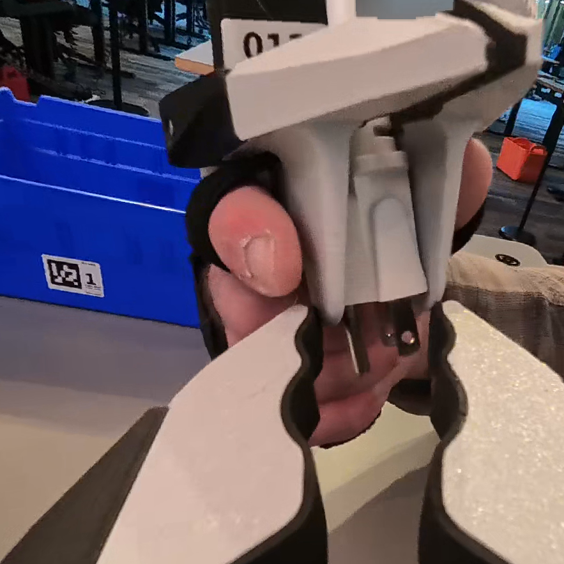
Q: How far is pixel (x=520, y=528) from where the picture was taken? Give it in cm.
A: 6.1 centimetres
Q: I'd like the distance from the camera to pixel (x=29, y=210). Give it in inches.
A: 15.5 inches
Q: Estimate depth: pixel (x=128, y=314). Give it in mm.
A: 438 millimetres
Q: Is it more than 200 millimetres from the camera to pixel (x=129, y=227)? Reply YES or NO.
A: YES
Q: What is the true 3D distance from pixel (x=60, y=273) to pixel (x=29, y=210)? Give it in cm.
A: 5.1 centimetres
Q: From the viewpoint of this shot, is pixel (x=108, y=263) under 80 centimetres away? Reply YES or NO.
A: YES
